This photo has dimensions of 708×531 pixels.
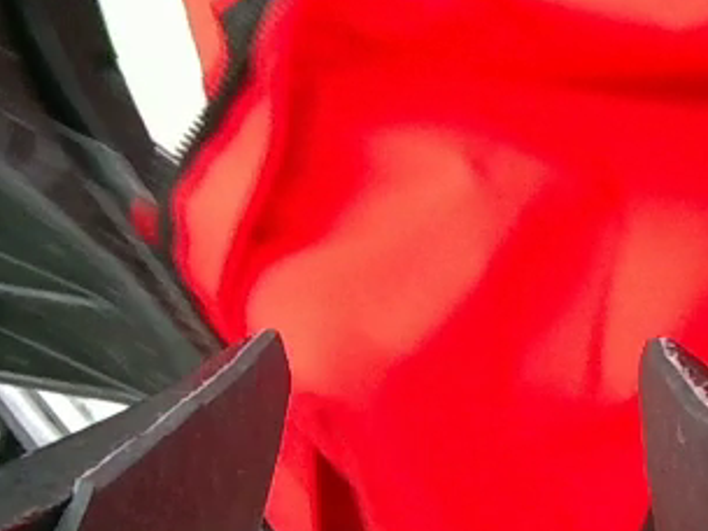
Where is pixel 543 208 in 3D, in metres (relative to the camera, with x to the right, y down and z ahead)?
(0.045, -0.013, 0.211)

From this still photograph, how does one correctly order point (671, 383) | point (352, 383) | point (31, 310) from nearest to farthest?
point (671, 383)
point (352, 383)
point (31, 310)

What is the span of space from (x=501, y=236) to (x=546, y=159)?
0.023 m

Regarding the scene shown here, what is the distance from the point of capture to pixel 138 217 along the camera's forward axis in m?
0.203

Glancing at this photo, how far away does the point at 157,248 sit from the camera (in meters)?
0.202

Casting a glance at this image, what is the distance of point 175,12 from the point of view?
658 millimetres

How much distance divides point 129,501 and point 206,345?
104 millimetres

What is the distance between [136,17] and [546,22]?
543mm

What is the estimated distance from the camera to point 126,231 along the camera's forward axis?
0.199 meters

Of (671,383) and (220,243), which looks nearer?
(671,383)

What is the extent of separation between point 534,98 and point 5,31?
11.4 centimetres

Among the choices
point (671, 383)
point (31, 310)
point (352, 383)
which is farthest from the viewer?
point (31, 310)

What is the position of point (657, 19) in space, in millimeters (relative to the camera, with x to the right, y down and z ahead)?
(66, -54, 192)

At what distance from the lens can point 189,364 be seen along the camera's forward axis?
0.198m

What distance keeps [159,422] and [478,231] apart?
0.360 feet

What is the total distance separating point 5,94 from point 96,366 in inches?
2.44

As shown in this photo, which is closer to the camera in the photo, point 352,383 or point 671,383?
point 671,383

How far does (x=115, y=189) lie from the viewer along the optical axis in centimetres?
20.4

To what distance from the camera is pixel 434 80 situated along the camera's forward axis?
208mm

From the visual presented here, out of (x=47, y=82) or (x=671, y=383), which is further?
(x=47, y=82)

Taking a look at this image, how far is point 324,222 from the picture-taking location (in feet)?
0.663

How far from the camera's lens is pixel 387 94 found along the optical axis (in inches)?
8.13

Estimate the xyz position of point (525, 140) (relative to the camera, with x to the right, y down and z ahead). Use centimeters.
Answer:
(4.0, -2.9, 21.1)
